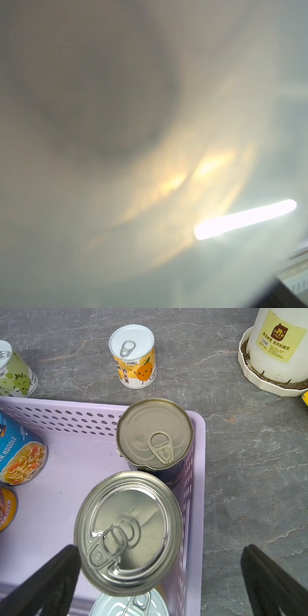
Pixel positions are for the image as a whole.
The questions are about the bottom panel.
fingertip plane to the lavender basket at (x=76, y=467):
7 inches.
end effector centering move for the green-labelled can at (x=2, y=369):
Left by 10 inches, up by 3 inches.
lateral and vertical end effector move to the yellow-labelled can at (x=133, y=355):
Left by 2 inches, up by 4 inches.
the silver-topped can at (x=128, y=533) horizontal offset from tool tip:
Left by 1 inch.
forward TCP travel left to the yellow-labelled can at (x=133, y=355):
10 inches.
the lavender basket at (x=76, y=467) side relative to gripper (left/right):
Left.
